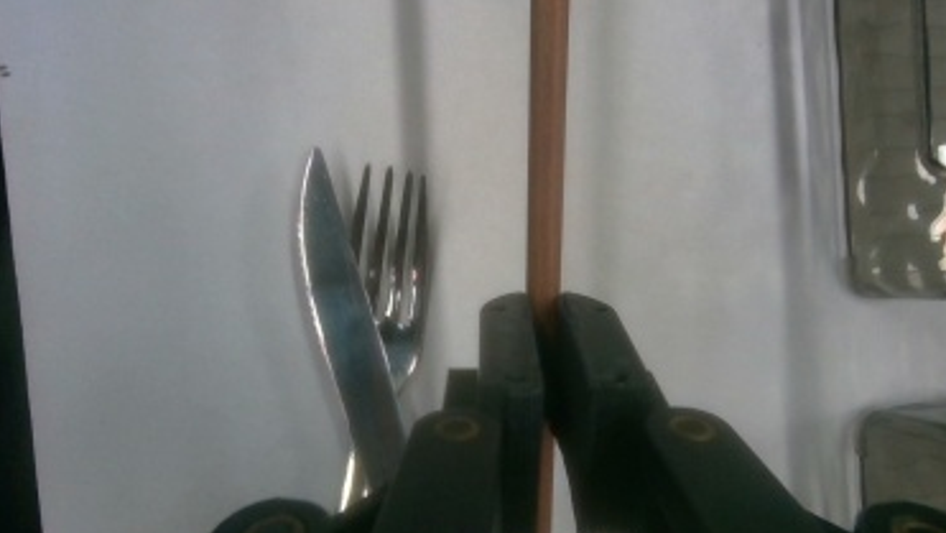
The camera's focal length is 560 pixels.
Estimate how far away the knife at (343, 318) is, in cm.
14.8
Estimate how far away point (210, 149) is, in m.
0.146
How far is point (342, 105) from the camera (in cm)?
15.3
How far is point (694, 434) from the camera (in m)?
0.066
